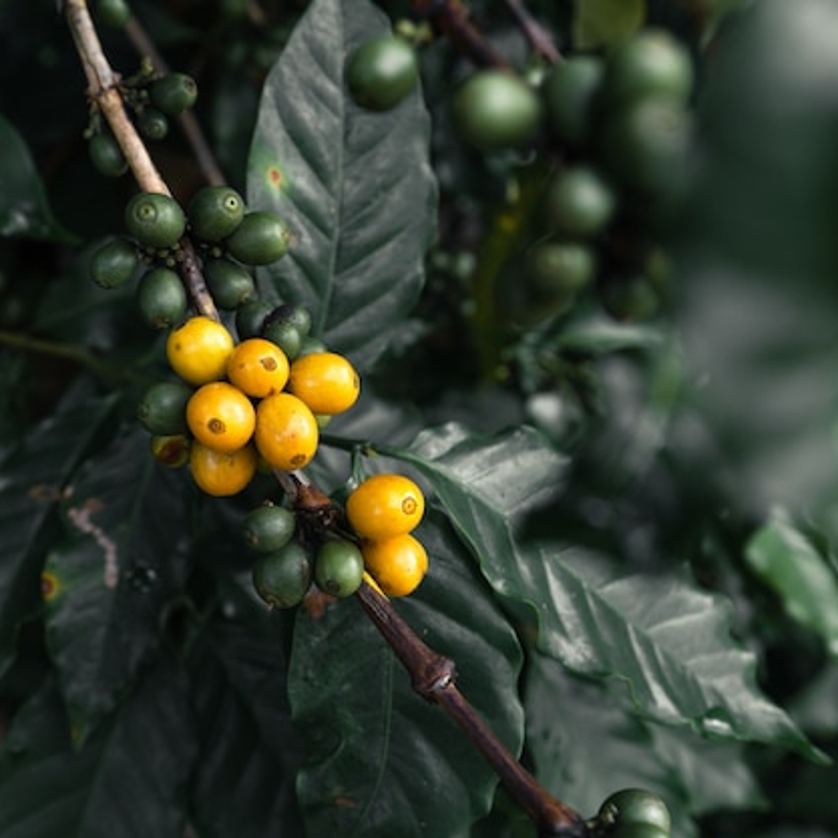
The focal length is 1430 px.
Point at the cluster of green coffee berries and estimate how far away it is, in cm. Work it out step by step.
Position in the image: (591, 165)
Opposite edges: (595, 55), (607, 310)
Size in the image = sqrt((607 - 595)^2 + (310 - 55)^2) = 255 px
True size: about 4.1 cm
Distance from the camera = focal length * true size / size in the image = 1430 * 4.1 / 255 = 23.0 cm
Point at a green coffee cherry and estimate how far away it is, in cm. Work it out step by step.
Position in the image: (571, 97)
Opposite edges: (563, 141), (579, 57)
Size in the image = sqrt((579 - 563)^2 + (141 - 57)^2) = 86 px
True size: about 1.4 cm
Distance from the camera = focal length * true size / size in the image = 1430 * 1.4 / 86 = 23.3 cm
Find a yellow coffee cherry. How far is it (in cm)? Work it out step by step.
Position in the image: (286, 433)
Opposite edges: (278, 394), (294, 469)
Size in the image = sqrt((294 - 278)^2 + (469 - 394)^2) = 77 px
True size: about 1.6 cm
Distance from the camera = focal length * true size / size in the image = 1430 * 1.6 / 77 = 29.7 cm
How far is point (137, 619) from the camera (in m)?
0.403
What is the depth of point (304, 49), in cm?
37.4
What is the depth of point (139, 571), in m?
0.408
